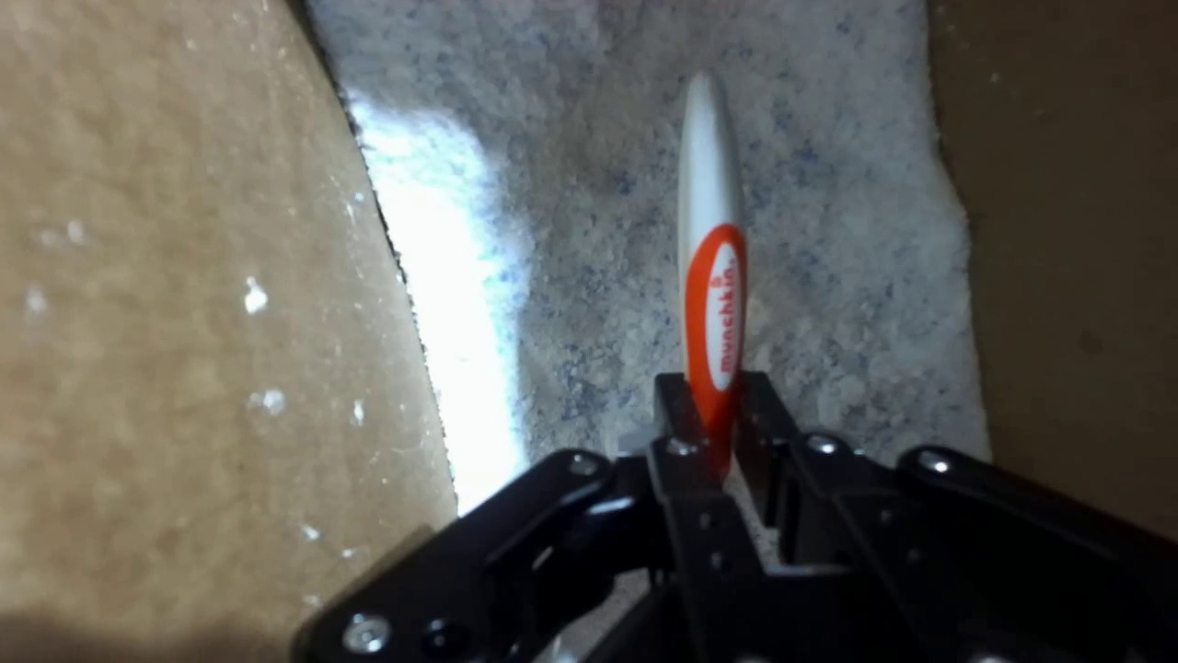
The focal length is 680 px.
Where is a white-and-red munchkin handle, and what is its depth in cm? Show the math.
Pixel: (713, 277)
Edges: (680, 276), (745, 273)
Apparent span = √((745 - 680)² + (276 - 273)²) = 65 px
True span ≈ 1.4 cm
Distance = focal length × true span / apparent span = 680 × 1.4 / 65 = 14.6 cm
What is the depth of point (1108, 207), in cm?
13.6
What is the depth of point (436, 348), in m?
0.198
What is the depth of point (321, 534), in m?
0.095
